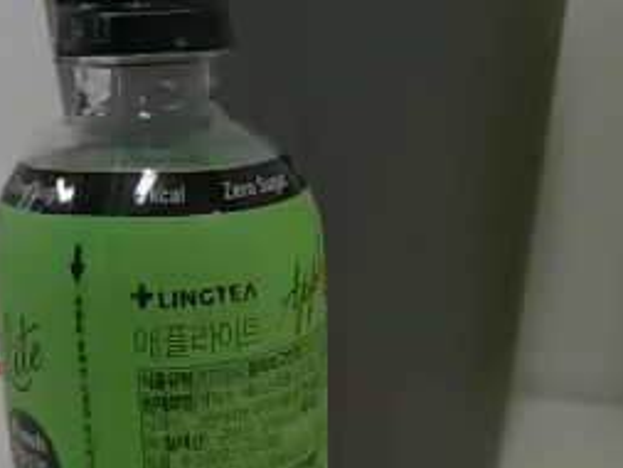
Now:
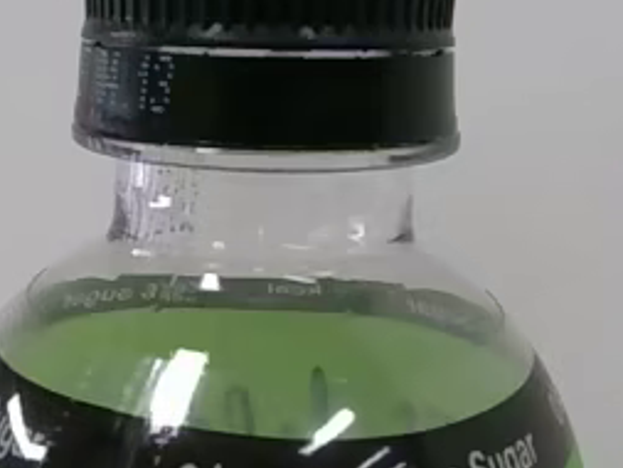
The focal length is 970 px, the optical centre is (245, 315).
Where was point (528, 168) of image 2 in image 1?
out of view
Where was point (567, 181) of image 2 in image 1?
out of view
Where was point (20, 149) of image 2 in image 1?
out of view
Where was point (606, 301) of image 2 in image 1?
out of view
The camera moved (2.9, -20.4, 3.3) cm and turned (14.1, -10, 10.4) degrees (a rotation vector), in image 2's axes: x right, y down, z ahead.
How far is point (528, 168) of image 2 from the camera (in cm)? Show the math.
In image 1: out of view, so can't triangulate
Depth by eye ≈ 37.4 cm
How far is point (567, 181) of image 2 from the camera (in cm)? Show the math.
In image 1: out of view, so can't triangulate
Depth by eye ≈ 36.8 cm
